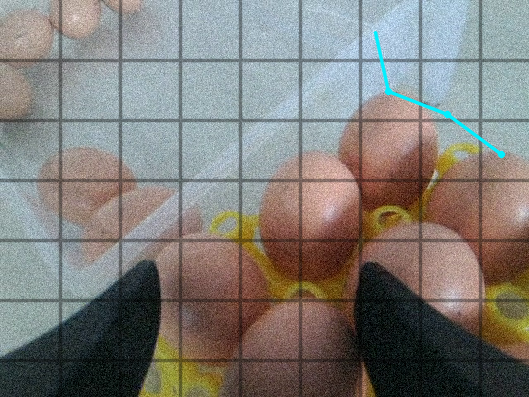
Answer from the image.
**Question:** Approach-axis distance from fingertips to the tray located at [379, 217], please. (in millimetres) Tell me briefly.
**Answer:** 47 mm in the pointing direction.

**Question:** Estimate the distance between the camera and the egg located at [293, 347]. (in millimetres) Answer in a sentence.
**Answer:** The camera is 102 mm from the egg located at [293, 347].

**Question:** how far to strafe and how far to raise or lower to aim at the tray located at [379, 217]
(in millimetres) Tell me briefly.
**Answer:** 48 mm right and 1 mm up.

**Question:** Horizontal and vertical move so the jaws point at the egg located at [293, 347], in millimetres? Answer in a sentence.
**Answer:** Slide 8 mm right and 2 mm down.

